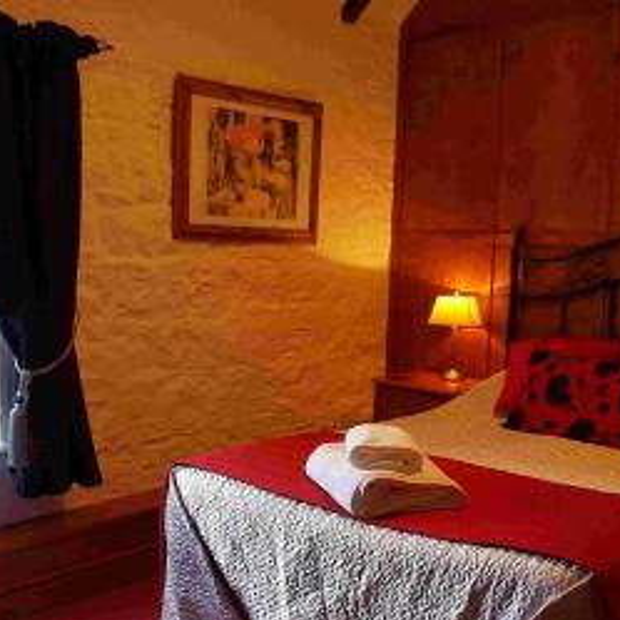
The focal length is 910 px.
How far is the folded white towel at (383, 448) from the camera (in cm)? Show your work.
Opposite edges: (343, 444), (422, 452)
Real span: about 20.7 cm
Apparent span = sqrt((422 - 343)^2 + (452 - 444)^2) = 79 px
Depth = focal length * real span / apparent span = 910 * 20.7 / 79 = 238.4 cm
